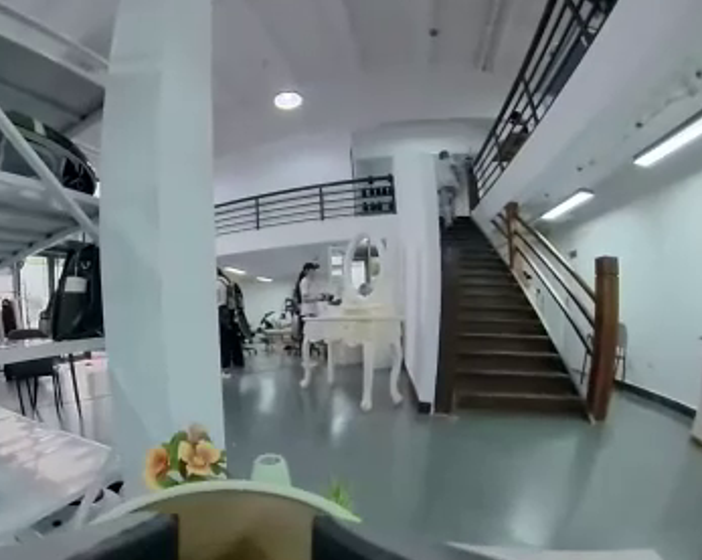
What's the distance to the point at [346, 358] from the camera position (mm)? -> About 3787 millimeters.
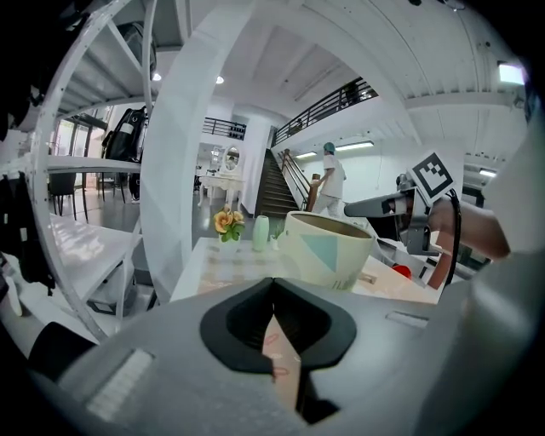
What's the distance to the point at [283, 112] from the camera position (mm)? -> About 4485 millimeters.
